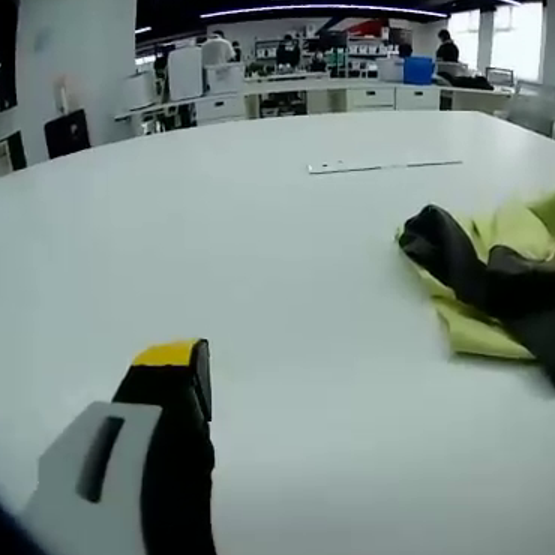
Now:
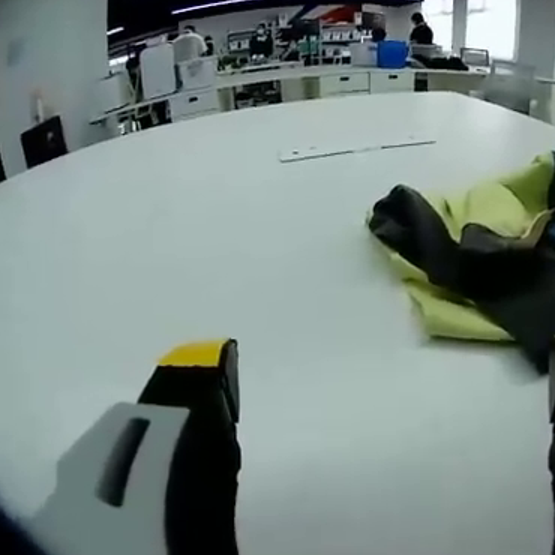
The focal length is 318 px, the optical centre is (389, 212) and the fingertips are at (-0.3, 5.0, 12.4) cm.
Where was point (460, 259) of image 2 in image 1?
[488, 279]
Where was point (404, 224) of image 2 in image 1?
[433, 242]
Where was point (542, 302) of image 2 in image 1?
out of view
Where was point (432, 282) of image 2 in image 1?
[460, 300]
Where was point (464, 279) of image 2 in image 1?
[490, 299]
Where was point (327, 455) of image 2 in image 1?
[346, 459]
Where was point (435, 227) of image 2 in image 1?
[464, 247]
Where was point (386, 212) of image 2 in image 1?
[416, 230]
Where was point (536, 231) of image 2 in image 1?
out of view
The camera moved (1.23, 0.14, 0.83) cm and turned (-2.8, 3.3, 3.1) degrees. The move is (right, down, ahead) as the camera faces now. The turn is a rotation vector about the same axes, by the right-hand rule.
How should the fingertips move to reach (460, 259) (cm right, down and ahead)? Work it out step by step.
In image 1: (488, 279)
Lens distortion: too large to triangulate
Estimated depth ≈ 24.1 cm
Right of the camera = (x - centre x) * depth / focal length = (460 - 389) * 24.1 / 318 = 5.4 cm
Down from the camera = (y - centre y) * depth / focal length = (259 - 212) * 24.1 / 318 = 3.6 cm
From the fingertips = (right, down, depth) - fingertips = (5.4, 3.6, 24.1) - (-0.3, 5.0, 12.4) = (5.7, -1.4, 11.7) cm
Between the fingers? no
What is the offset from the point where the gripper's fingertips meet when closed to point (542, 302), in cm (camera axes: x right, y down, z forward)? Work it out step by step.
In image 1: out of view, so can't triangulate
Estimated depth ≈ 21.0 cm
Right of the camera ≈ 11.3 cm
Down from the camera ≈ 6.6 cm
From the fingertips = (right, down, depth) - fingertips = (11.3, 6.6, 21.0) - (-0.3, 5.0, 12.4) = (11.6, 1.6, 8.6) cm
Between the fingers? no
